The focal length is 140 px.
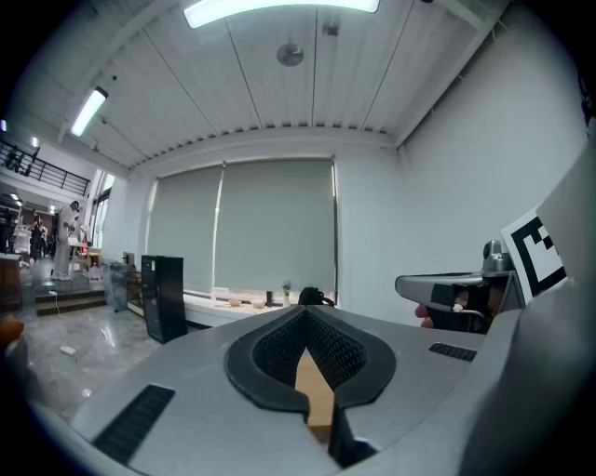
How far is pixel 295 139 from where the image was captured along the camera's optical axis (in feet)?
5.609

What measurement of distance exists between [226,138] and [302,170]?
1.245 meters

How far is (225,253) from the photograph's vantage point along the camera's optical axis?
71.39 inches

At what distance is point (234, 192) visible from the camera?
6.221ft

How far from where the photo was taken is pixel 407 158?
158.6cm

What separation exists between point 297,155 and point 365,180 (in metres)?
1.003

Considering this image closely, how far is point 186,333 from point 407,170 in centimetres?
371.7

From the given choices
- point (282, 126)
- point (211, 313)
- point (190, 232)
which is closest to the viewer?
point (211, 313)

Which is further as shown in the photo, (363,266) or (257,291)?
(257,291)

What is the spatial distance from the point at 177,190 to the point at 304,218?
2.329m

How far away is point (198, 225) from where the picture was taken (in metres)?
1.873

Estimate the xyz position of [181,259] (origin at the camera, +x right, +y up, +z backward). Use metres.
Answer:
(-1.483, -0.291, -1.408)

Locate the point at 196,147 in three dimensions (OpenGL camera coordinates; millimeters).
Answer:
(-1687, 1424, -1708)

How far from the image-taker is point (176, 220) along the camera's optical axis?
1897mm

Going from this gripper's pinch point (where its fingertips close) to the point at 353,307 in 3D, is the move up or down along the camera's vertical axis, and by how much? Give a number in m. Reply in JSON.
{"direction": "down", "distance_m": 0.792}

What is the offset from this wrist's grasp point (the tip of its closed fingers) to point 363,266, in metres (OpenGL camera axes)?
(0.720, -0.303, -1.455)

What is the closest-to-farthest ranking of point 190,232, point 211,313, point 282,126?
point 211,313, point 282,126, point 190,232

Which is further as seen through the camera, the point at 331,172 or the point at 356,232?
the point at 331,172

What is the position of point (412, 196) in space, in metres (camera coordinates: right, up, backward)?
(1.507, 0.545, -1.604)

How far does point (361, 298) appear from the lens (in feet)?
5.006

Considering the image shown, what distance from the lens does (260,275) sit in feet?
5.819

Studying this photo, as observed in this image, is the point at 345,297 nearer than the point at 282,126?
Yes

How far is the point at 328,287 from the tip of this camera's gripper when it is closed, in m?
1.775

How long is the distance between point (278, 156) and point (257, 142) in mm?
367

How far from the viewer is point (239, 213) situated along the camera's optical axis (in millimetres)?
1863

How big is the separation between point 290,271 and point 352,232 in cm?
91.4

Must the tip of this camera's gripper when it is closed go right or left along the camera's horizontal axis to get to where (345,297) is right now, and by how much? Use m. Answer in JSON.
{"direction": "right", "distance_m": 0.506}
